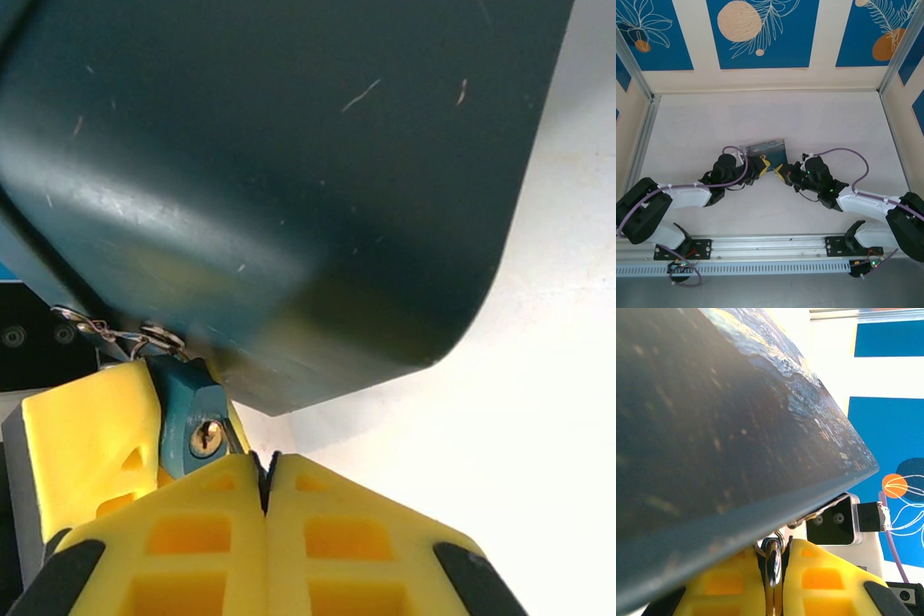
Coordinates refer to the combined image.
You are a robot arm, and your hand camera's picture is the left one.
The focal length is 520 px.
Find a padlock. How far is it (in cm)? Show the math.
Location: (193, 406)
Edge pixels: (163, 418), (227, 399)
Apparent span = √((227 - 163)² + (418 - 399)²) = 67 px
True span ≈ 1.5 cm
Distance from the camera = focal length · true span / apparent span = 520 · 1.5 / 67 = 11.6 cm
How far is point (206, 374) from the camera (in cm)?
12.1
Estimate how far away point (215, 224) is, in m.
0.062
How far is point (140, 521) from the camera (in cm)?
6.9
